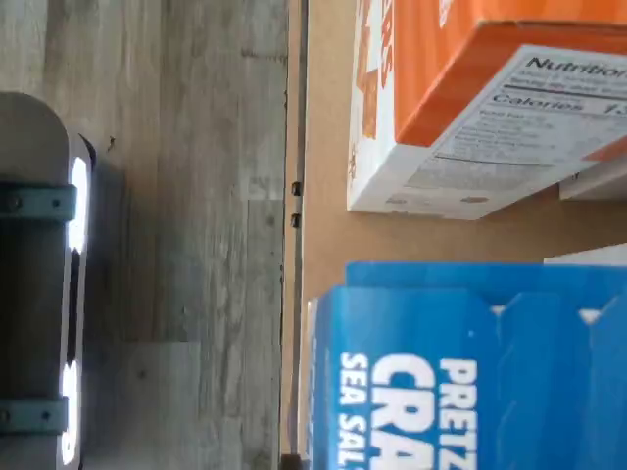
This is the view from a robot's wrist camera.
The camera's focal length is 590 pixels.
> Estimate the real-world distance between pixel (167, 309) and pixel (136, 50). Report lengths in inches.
~18.4 in.
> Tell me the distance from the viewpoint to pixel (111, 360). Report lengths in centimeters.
~99.7 cm.
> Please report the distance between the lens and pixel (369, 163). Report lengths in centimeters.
~24.3 cm.
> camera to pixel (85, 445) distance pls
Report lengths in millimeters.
~978 mm.
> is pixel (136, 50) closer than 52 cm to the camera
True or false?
False.
